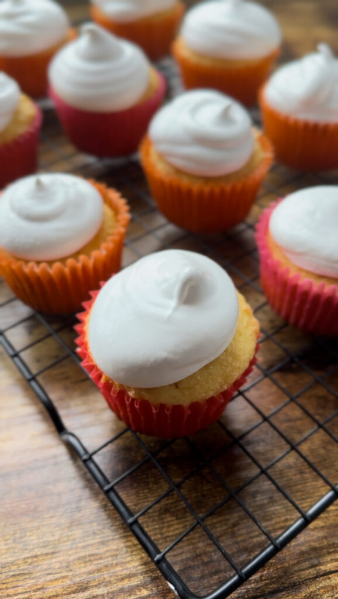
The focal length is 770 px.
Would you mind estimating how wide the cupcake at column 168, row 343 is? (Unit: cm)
My estimate is 6.6 centimeters.

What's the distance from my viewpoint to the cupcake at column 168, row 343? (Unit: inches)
Looks like 10.4 inches.

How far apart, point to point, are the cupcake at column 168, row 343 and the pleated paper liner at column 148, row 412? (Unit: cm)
roughly 3.0 centimeters

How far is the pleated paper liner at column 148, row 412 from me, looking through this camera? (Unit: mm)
Somewhere near 279 millimeters.

